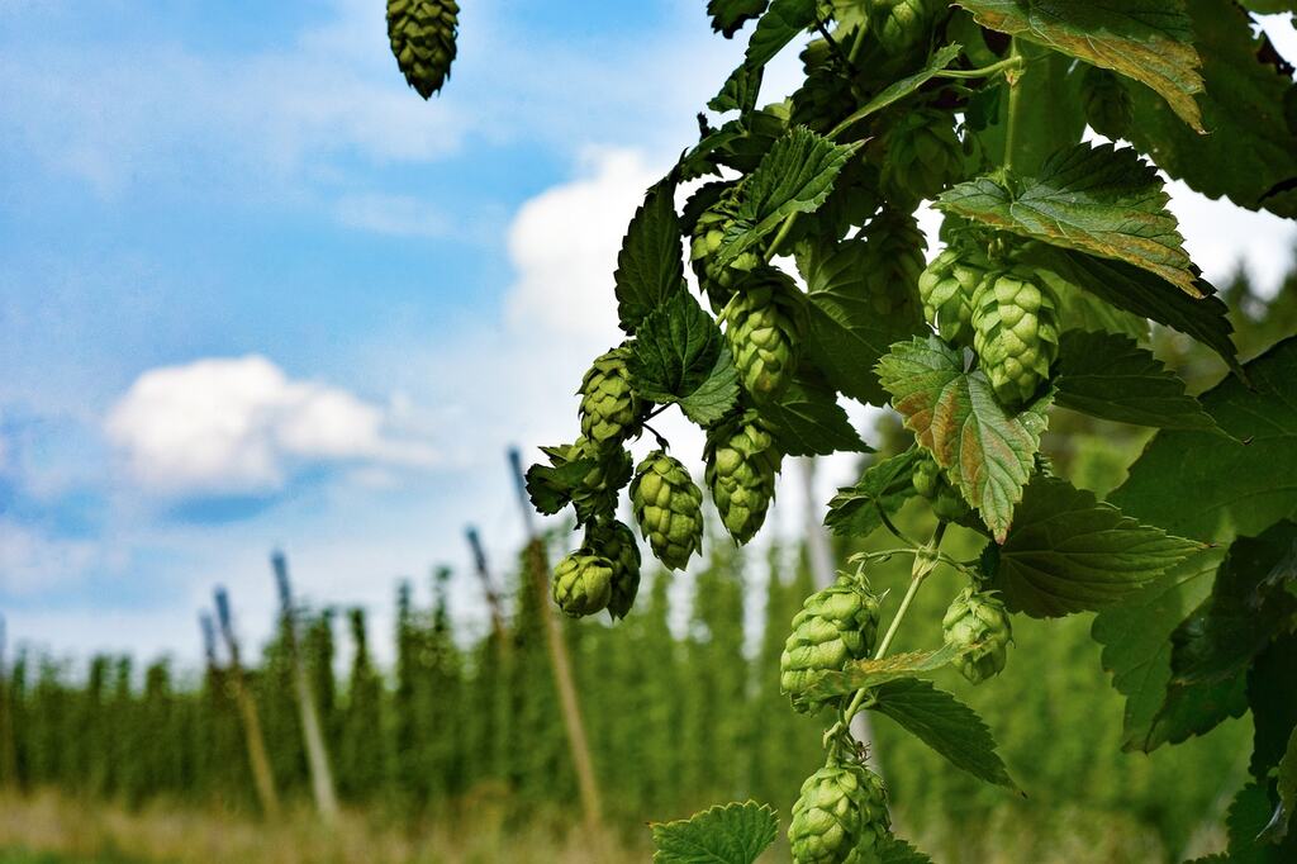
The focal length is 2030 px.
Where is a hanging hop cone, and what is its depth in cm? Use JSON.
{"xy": [1015, 332], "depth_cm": 57.3}
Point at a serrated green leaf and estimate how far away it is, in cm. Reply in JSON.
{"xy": [1084, 209], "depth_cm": 59.0}
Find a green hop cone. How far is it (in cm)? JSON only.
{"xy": [827, 636], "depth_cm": 59.5}
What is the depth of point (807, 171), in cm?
58.8
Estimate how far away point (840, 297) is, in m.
0.669
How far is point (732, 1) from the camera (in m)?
0.641
